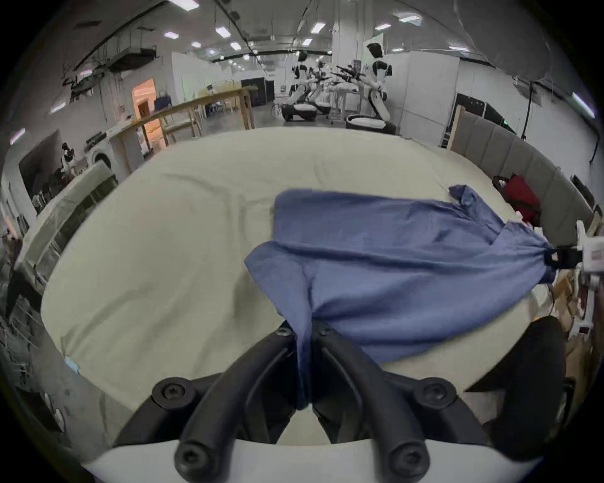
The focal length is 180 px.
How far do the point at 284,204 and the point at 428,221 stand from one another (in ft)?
0.928

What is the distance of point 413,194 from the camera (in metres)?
0.385

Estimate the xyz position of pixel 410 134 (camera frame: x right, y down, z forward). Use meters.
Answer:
(1.882, -1.893, 2.390)

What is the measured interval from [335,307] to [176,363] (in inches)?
7.56

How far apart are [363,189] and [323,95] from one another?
4923mm

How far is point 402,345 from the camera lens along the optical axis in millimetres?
142

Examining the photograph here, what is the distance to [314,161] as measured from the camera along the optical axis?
493mm

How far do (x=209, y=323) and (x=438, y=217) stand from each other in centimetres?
44.0

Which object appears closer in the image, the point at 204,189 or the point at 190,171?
the point at 204,189

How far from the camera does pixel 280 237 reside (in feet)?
0.872

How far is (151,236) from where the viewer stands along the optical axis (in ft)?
0.904

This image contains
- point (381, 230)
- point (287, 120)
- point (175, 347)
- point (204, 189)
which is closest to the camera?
point (175, 347)

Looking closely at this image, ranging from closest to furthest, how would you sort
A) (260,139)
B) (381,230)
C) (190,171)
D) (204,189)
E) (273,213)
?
(381,230) → (273,213) → (204,189) → (190,171) → (260,139)

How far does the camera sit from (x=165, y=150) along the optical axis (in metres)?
0.757

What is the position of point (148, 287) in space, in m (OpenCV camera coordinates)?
(-0.236, 0.070, 0.202)

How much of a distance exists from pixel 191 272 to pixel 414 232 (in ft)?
1.188

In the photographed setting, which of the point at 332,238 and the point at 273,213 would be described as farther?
the point at 273,213

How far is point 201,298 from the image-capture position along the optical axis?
0.200 metres

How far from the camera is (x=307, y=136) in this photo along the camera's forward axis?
70.9cm

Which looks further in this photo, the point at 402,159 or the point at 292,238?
the point at 402,159

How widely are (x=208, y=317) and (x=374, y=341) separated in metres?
0.186

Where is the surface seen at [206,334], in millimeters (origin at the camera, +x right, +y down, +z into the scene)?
(-110, 106, 170)

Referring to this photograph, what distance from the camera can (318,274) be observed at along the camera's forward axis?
7.48 inches
